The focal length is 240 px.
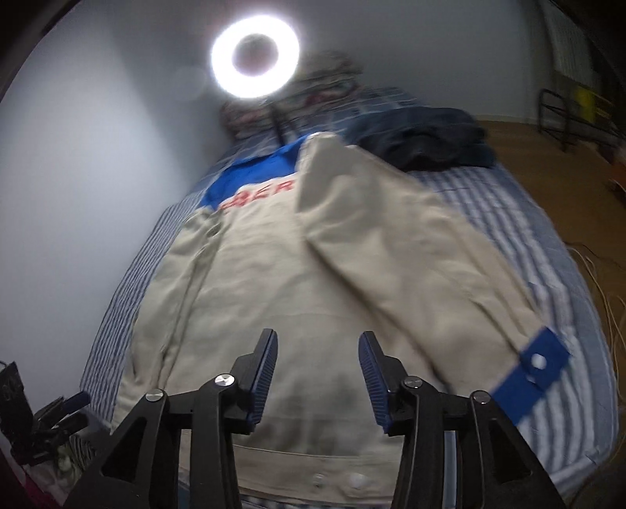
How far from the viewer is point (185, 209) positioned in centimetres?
67.0

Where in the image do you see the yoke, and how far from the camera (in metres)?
[258, 171], 0.611 metres

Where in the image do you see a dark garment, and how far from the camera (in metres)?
[426, 143], 0.382 metres

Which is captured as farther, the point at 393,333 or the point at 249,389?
the point at 393,333

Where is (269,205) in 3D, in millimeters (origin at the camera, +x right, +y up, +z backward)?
(-86, 133, -473)

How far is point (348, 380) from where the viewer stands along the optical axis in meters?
0.228

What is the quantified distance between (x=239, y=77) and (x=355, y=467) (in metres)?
0.963

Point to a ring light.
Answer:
(255, 56)

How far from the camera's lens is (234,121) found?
41.55 inches

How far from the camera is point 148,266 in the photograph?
0.521 m

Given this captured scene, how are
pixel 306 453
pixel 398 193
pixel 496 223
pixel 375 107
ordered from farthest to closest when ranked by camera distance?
1. pixel 375 107
2. pixel 398 193
3. pixel 496 223
4. pixel 306 453

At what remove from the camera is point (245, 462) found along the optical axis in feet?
0.646

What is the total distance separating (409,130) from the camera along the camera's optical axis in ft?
1.264

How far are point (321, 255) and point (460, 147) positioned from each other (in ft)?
1.222

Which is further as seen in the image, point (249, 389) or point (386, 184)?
point (386, 184)

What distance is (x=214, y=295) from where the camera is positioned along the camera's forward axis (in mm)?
368

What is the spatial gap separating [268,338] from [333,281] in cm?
20.9

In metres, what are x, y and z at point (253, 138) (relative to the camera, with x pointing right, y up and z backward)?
(-0.300, 0.681, -1.075)

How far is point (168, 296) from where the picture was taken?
366 mm

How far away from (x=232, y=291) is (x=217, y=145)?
1092 mm
